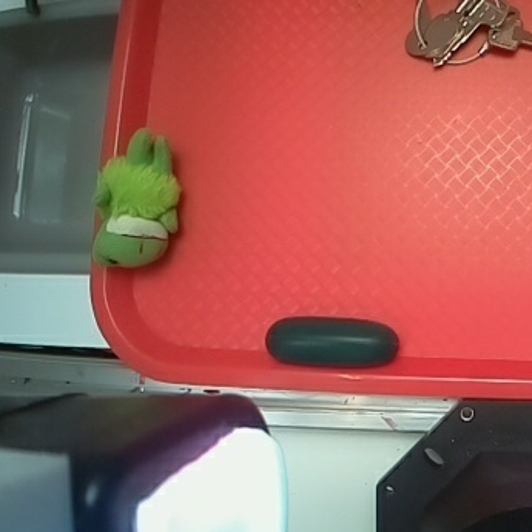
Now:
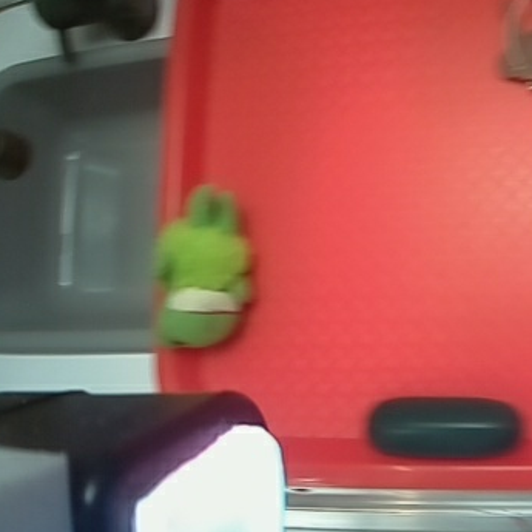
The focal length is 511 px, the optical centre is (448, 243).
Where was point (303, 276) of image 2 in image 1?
[225, 213]
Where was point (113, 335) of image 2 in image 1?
[58, 257]
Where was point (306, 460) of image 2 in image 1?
[218, 366]
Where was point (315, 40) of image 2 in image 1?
[250, 9]
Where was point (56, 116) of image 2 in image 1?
[18, 61]
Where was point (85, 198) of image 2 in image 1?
[40, 135]
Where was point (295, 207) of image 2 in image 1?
[222, 153]
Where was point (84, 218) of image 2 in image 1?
[38, 153]
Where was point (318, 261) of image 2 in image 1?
[239, 200]
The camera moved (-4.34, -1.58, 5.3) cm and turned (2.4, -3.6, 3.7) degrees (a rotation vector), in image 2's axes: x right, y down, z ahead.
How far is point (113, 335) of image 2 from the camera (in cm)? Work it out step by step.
Match in image 1: (58, 257)
Lens distortion: too large to triangulate
Depth by eye ≈ 30.3 cm
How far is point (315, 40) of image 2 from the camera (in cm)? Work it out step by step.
Match in image 1: (250, 9)
Lens distortion: too large to triangulate
Depth by eye ≈ 30.3 cm
